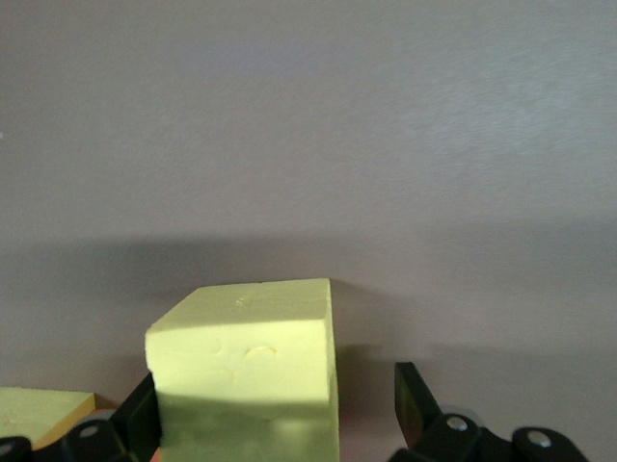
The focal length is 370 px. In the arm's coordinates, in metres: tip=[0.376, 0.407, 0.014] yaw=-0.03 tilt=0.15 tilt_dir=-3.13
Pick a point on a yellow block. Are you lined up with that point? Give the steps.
Yellow block: at (37, 414)
Spot straight below the gripper: (286, 368)
Gap right in the image: about -0.124 m
Gap up in the image: about -0.030 m
Image right, in the arm's axes = (cos(yaw), sin(yaw)) = (cos(-0.03), sin(-0.03)) = (1.000, -0.030)
Image up, in the arm's axes = (-sin(yaw), cos(yaw)) = (0.030, 1.000)
Move = gap right * image right + gap up * image up = -0.124 * (1.000, -0.030) + (-0.030) * (0.030, 1.000) = (-0.125, -0.026) m
Goal = tip + move = (0.376, 0.407) + (-0.125, -0.026) = (0.251, 0.381) m
Distance to move = sqrt((-0.125)^2 + (-0.026)^2) = 0.128 m
Lined up (within 0.02 m)? 0.128 >= 0.02, so no
